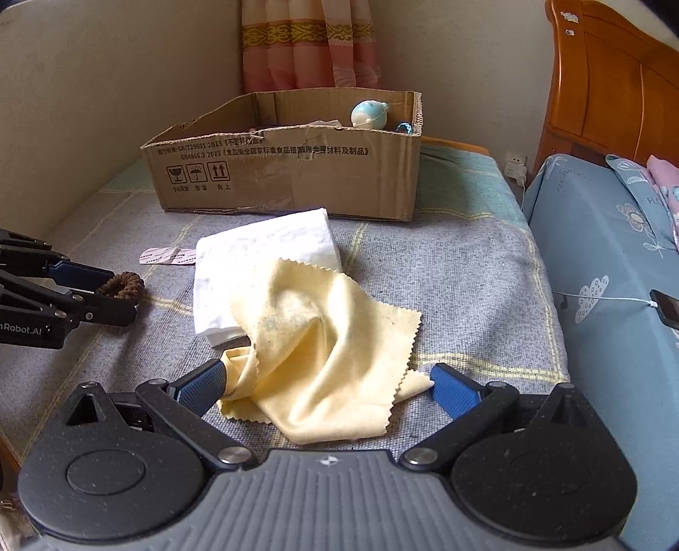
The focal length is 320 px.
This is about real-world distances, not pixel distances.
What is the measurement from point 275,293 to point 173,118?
58.4 cm

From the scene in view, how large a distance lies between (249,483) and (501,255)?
0.230 meters

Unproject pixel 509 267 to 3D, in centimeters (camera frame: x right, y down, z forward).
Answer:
(13.2, -1.8, 20.6)

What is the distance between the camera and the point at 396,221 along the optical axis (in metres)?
0.263

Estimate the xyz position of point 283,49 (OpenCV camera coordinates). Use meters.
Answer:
(-0.119, -0.615, 0.623)

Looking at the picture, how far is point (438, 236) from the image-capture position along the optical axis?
9.47 inches

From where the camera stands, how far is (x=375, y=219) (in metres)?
0.261

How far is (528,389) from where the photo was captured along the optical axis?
0.145 metres

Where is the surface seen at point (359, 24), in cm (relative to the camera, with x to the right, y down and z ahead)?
(8.1, -74.3, 64.2)

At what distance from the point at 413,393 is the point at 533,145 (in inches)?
49.46

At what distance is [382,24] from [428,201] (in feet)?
3.273

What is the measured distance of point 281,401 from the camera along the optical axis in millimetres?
145

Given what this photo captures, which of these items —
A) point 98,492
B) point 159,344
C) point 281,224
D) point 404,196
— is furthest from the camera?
point 404,196

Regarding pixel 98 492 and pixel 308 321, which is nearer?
pixel 98 492

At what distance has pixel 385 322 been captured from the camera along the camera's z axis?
179 millimetres

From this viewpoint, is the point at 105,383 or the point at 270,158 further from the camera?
the point at 270,158

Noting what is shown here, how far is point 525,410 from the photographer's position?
3.05 inches

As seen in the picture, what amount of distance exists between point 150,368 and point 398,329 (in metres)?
0.151

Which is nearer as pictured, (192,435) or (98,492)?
(98,492)

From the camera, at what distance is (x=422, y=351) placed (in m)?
0.169

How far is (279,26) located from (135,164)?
51.4 centimetres

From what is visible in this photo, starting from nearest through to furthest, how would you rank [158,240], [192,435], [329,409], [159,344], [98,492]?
[98,492]
[192,435]
[329,409]
[159,344]
[158,240]

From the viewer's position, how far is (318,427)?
0.133m
